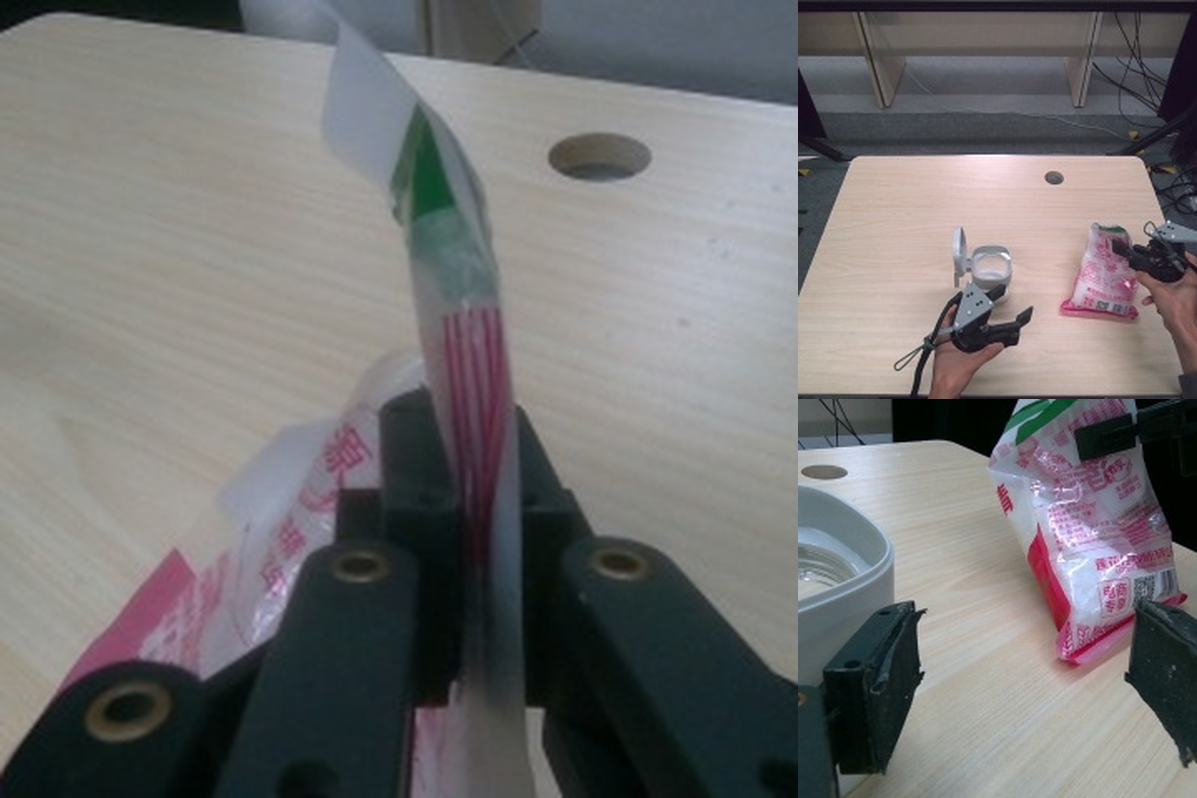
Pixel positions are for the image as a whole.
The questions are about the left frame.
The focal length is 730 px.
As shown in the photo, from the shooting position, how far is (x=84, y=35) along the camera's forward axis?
0.56m

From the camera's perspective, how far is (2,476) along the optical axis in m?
0.25

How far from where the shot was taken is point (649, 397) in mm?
252

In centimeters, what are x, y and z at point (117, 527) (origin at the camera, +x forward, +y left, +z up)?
(23.4, 9.2, -4.2)

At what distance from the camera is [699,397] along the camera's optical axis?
0.25 m

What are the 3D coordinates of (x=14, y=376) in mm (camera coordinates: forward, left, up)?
(290, 157, 9)

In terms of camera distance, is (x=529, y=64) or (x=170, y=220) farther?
(x=529, y=64)

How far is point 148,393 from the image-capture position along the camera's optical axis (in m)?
0.28

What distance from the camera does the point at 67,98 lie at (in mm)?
481

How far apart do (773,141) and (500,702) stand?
36.8 cm

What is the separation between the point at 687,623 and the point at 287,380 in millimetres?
223

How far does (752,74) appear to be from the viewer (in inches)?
62.98

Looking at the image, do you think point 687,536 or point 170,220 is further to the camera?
point 170,220

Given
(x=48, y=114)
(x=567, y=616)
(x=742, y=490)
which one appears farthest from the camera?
(x=48, y=114)

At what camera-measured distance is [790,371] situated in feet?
0.83

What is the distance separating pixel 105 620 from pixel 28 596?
0.03 m

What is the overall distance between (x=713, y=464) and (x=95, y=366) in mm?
232

